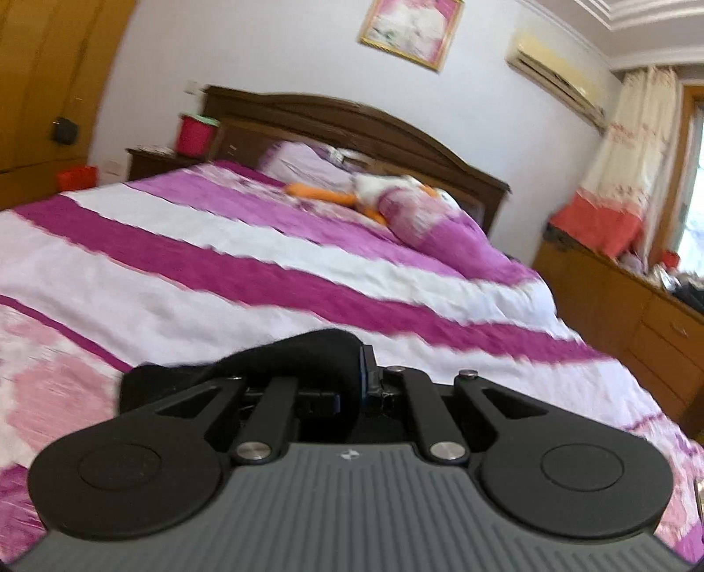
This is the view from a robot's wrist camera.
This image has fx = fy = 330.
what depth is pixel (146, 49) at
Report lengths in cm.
158.4 cm
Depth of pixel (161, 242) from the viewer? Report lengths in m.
0.561 m
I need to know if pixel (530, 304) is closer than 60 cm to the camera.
No
